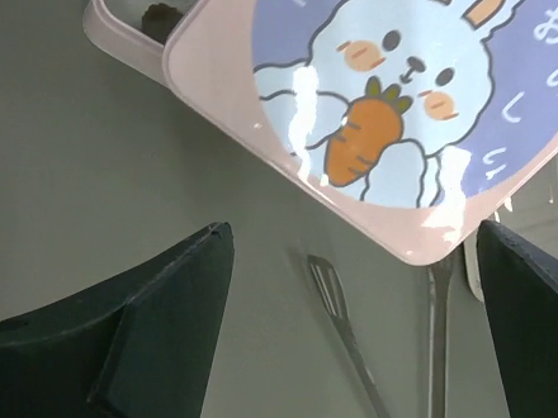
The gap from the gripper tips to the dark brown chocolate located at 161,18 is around 25.3 cm.
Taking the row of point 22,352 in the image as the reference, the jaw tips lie above it.
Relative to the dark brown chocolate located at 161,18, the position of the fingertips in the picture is lower.
